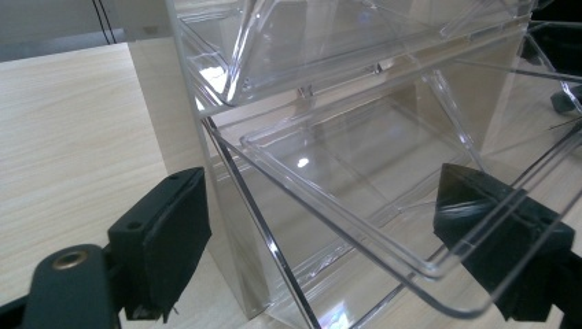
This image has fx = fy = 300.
Input: how far behind pixel column 80, row 148, depth-wise, is pixel column 109, row 92?
Output: 5.9 cm
Input: I'd like the distance from the camera to pixel column 181, row 236.
Output: 7.9 cm
Input: Which is farther out, pixel column 45, row 151 or pixel column 194, row 299?
Output: Pixel column 45, row 151
Input: Which one's further back, pixel column 217, row 255 or pixel column 474, row 259?
Output: Pixel column 217, row 255
Input: What's the spatial distance between pixel column 109, row 92 and pixel column 474, row 259?
Output: 35.2 cm
Input: how far away is pixel column 217, row 255 from pixel column 80, row 148
Output: 17.2 cm
